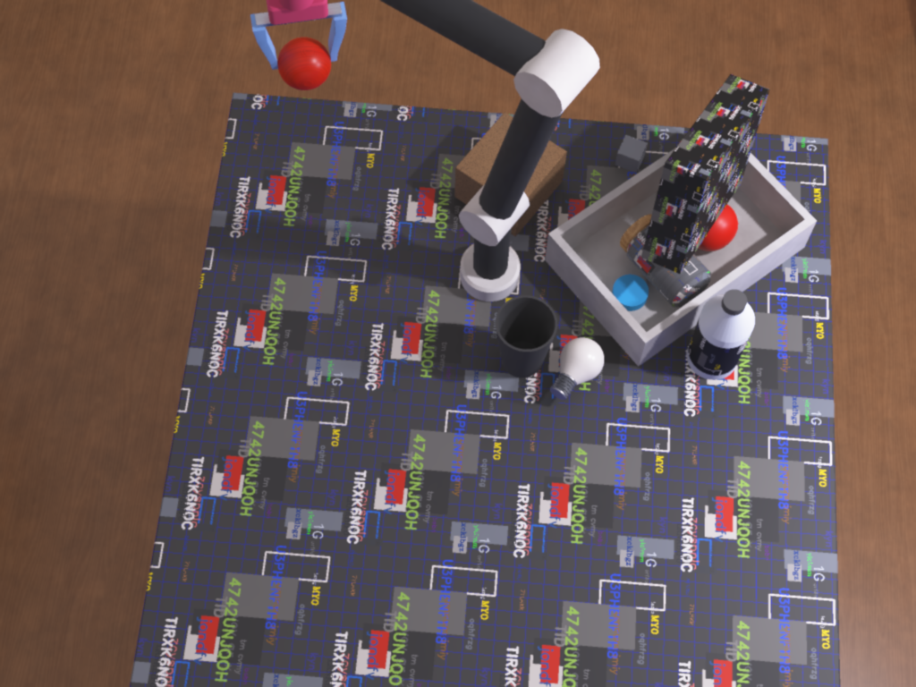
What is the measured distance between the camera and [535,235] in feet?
6.815

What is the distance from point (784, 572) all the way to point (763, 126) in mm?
1478

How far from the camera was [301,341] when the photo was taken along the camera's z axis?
2006 millimetres

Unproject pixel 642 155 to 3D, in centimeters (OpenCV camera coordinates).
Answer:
(25.9, -26.4, 210.3)

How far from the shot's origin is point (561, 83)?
4.964 feet

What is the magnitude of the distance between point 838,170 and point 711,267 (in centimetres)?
115.6

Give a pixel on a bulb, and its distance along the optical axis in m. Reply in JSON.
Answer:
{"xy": [577, 366], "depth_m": 1.941}

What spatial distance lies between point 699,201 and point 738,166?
0.568 ft

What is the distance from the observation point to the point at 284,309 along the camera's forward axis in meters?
2.025

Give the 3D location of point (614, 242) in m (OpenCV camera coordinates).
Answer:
(0.217, -0.139, 2.071)

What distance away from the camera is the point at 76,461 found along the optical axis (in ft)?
9.225

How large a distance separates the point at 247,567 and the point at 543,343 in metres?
0.479

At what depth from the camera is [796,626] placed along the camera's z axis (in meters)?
1.853

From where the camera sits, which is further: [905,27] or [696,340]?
[905,27]

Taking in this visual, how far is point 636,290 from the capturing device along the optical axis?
6.638 feet

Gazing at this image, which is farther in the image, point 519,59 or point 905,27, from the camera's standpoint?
point 905,27

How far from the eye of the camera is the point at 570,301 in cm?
203.6

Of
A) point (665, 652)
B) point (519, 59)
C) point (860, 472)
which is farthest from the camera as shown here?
point (860, 472)

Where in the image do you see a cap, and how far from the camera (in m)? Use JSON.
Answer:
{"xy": [631, 292], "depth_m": 2.022}
